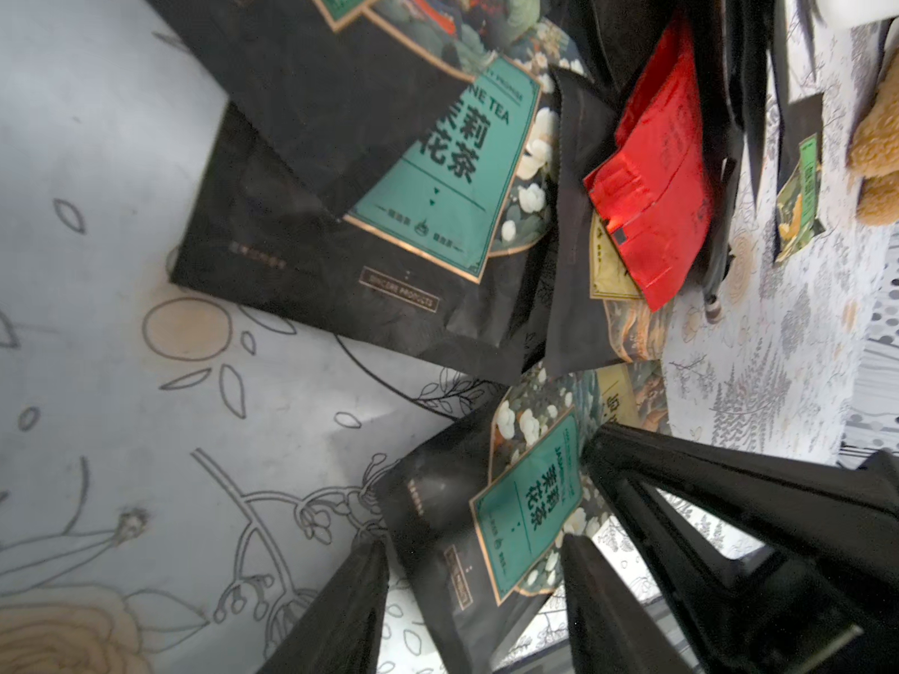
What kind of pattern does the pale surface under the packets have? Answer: It has a printed botanical pattern of outlined leaves, stems and flowers.
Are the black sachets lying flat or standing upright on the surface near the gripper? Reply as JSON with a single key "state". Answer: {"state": "lying flat"}
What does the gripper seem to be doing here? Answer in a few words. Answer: Picking up or placing tea sachets
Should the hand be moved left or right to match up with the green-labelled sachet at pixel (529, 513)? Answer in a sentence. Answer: Pretty sure it's right.
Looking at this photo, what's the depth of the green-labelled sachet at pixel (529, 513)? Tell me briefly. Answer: About 12 cm.
